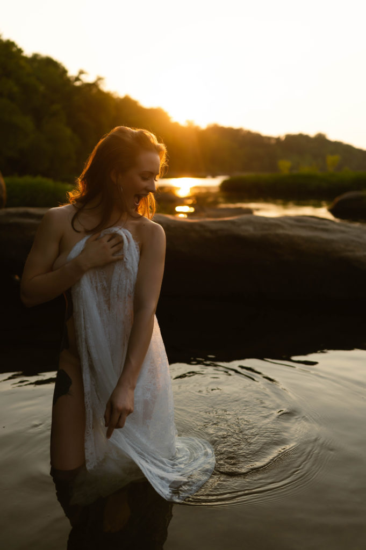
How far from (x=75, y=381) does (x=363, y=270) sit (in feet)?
16.5

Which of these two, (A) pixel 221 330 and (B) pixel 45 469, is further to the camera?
(A) pixel 221 330

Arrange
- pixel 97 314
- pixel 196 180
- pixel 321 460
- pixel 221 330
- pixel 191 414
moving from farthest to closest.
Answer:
pixel 196 180 > pixel 221 330 > pixel 191 414 > pixel 321 460 > pixel 97 314

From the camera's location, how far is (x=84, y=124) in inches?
1655

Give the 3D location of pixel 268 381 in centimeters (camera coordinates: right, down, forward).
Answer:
(70, 86, 434)

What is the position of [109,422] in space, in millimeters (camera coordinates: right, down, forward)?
(-308, 620, 2238)

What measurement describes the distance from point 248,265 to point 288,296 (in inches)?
28.5

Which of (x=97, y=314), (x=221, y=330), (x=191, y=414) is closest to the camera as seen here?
(x=97, y=314)

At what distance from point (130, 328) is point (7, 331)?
362 cm

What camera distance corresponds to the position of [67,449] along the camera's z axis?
256cm

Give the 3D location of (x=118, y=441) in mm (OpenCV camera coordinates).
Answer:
(-307, 795, 2547)

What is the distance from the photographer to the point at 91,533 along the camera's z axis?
2.36 metres

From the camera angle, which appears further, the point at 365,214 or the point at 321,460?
the point at 365,214

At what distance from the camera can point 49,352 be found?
506 centimetres

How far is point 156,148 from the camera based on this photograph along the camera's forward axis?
8.32 feet

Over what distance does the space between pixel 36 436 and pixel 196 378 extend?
1518 millimetres

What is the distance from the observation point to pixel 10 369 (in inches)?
179

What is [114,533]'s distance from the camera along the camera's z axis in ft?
7.70

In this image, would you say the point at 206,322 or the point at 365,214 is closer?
the point at 206,322

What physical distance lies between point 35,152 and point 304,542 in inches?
1319

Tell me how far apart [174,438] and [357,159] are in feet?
228

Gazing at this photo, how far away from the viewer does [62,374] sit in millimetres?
2641

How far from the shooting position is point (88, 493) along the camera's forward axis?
2.60 meters
